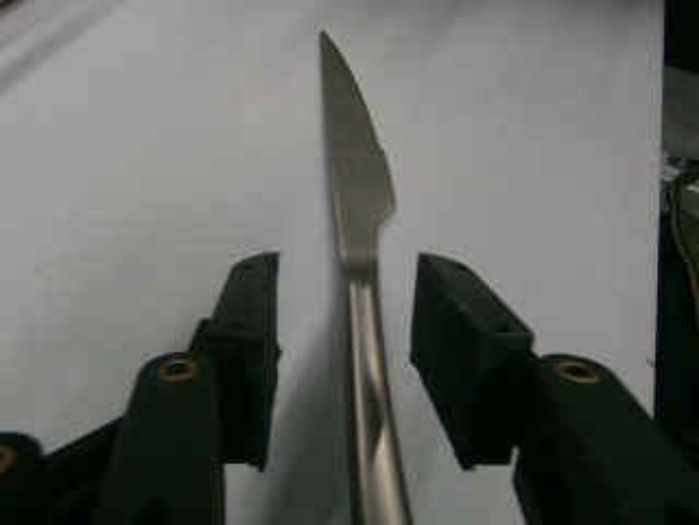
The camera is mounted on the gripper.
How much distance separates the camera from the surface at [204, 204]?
148 millimeters
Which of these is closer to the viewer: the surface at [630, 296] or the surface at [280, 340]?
the surface at [280, 340]
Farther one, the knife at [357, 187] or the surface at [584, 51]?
the surface at [584, 51]
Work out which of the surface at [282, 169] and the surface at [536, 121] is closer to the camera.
the surface at [282, 169]
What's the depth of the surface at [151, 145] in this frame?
156 millimeters
